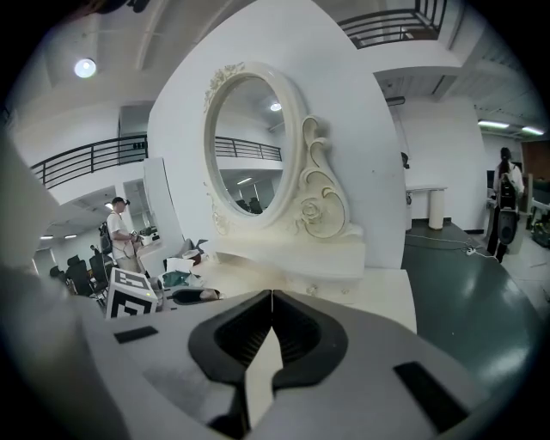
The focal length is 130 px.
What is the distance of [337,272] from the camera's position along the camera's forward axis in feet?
0.706

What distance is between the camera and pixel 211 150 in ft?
1.827

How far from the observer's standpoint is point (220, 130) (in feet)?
1.634

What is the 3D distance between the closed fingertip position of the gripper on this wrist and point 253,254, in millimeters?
291

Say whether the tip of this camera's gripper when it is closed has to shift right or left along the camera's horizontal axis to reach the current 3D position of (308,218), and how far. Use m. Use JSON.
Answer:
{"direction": "right", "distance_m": 0.095}

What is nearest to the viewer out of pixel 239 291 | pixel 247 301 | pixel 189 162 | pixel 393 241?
pixel 247 301

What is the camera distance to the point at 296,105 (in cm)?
25.5

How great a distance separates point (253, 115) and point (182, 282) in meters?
0.618

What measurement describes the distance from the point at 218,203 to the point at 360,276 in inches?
24.91

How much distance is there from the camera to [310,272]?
242mm

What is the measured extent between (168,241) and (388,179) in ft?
6.361

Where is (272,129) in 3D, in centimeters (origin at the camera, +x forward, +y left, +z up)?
(34.9, 0.7, 29.1)

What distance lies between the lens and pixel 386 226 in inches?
9.96

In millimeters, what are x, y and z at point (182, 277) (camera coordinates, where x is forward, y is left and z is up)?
(361, 307, -178)

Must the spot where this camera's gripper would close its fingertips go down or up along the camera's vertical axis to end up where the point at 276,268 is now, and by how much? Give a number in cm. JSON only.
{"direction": "down", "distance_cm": 5.4}

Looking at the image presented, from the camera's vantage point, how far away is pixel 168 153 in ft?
3.423

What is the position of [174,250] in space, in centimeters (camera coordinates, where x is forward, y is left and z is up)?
(137.1, 126.5, -33.8)

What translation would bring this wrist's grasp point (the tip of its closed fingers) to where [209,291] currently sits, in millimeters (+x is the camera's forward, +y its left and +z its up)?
(113, 120, -79)

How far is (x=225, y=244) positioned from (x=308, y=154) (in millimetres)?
487

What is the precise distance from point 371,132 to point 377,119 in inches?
1.41

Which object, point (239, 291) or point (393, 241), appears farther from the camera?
point (239, 291)

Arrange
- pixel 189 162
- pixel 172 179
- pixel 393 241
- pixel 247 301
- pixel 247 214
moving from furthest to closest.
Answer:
pixel 172 179, pixel 189 162, pixel 247 214, pixel 393 241, pixel 247 301

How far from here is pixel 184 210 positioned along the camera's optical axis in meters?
1.113

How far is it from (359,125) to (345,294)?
0.364 m

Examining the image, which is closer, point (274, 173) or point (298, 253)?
point (298, 253)

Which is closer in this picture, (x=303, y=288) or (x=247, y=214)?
(x=303, y=288)

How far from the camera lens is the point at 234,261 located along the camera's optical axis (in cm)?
55.8
